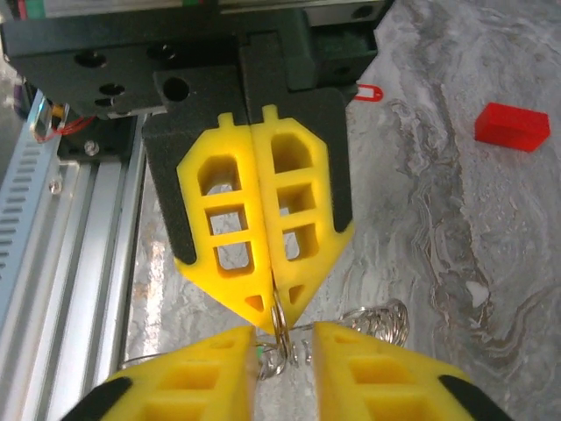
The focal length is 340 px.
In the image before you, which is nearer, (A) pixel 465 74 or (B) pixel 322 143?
(B) pixel 322 143

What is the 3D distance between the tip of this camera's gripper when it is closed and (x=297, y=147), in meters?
0.053

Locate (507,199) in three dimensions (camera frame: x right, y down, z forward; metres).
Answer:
(0.223, -0.011, 0.334)

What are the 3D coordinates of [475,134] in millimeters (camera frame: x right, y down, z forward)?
(210, -82, 367)

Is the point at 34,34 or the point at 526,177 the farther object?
the point at 526,177

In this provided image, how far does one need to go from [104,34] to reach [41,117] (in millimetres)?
347

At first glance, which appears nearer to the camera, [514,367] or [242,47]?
[242,47]

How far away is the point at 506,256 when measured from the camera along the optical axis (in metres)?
0.306

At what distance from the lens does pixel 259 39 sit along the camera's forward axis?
0.085 m

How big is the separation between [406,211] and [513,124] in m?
0.144

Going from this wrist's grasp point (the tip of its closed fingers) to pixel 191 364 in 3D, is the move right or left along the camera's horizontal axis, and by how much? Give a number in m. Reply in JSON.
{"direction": "left", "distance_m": 0.020}

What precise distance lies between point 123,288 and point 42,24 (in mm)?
248

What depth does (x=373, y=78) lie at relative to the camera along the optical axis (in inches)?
16.05

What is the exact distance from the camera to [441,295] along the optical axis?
0.288 meters

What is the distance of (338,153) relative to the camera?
0.095m

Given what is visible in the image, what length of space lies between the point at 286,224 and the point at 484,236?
0.946 feet

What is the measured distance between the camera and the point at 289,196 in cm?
10.2

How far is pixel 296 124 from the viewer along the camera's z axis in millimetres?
90

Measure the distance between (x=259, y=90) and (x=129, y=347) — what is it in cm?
25.1

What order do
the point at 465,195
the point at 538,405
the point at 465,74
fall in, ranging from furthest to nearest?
the point at 465,74
the point at 465,195
the point at 538,405

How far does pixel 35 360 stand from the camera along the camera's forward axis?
25.8 cm

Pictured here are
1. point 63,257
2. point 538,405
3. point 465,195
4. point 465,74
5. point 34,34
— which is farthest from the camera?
point 465,74

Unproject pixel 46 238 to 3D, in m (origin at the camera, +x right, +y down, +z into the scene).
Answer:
(-0.211, 0.024, 0.305)

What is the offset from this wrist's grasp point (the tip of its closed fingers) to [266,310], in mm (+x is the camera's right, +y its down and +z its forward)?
(-6, -6, 6)

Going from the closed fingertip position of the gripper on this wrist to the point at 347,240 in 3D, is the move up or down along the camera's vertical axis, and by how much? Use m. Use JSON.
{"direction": "up", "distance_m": 0.027}

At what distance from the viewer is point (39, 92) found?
39.2 cm
